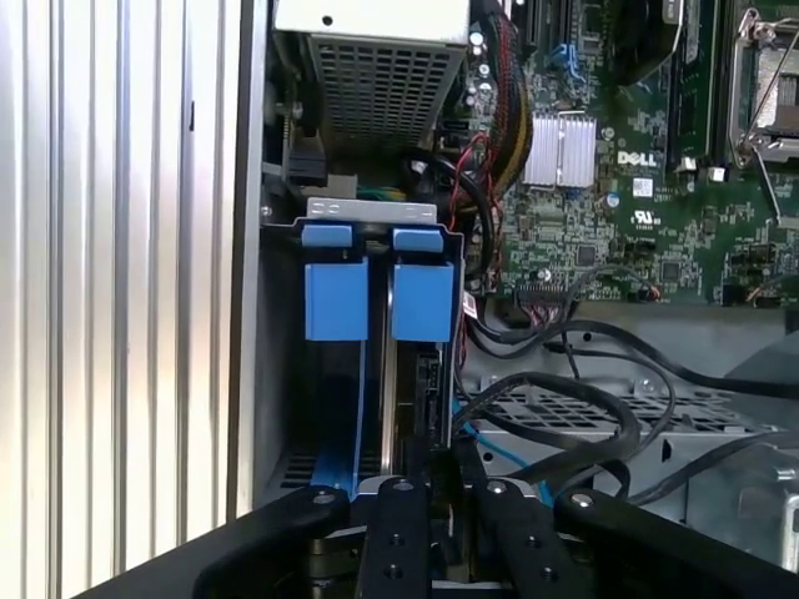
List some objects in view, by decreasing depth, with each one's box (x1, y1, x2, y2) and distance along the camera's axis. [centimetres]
- green motherboard: [471, 0, 799, 306], 31.7 cm
- silver heat sink: [523, 114, 597, 188], 30.5 cm
- corrugated metal panel: [0, 0, 241, 599], 30.1 cm
- black cable: [546, 344, 677, 489], 23.9 cm
- black cable: [402, 147, 494, 275], 23.2 cm
- black cable: [629, 432, 799, 505], 22.8 cm
- silver heat sink: [275, 0, 469, 145], 18.1 cm

